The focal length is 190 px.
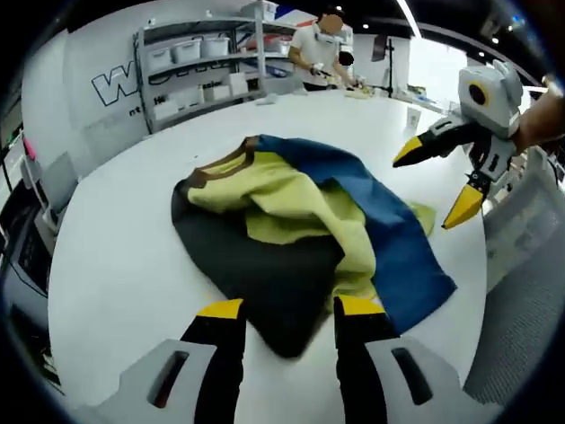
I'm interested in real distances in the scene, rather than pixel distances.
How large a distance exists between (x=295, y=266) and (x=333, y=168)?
0.194 metres

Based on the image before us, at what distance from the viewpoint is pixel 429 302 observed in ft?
0.419

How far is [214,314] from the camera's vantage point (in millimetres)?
83

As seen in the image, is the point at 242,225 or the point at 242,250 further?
the point at 242,225

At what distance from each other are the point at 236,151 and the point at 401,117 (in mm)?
829

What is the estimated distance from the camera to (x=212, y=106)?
222.0 centimetres

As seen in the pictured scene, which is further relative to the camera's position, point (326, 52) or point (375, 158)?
point (326, 52)

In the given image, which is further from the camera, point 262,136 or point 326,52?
point 326,52

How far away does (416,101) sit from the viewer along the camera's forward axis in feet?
6.961

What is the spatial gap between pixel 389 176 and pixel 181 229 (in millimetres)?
335

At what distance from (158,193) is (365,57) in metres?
4.957

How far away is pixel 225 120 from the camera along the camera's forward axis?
68.3 cm

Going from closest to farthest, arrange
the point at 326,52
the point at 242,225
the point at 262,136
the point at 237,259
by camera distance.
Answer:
the point at 237,259 < the point at 242,225 < the point at 262,136 < the point at 326,52

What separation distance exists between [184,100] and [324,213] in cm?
234.3

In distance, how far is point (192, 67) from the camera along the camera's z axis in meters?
1.767

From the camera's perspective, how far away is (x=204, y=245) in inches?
7.21

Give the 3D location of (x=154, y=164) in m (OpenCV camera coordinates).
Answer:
(-0.343, -0.126, 0.417)

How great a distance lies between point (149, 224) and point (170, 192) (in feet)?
0.264

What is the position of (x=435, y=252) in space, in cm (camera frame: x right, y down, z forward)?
(18.1, 4.9, 16.9)

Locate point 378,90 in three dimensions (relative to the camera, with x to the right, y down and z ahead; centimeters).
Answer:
(95.7, -122.4, 144.6)

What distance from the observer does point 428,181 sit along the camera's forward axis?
0.927ft

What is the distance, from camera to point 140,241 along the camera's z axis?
0.215 metres

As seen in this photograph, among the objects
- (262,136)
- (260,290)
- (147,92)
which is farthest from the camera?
(147,92)
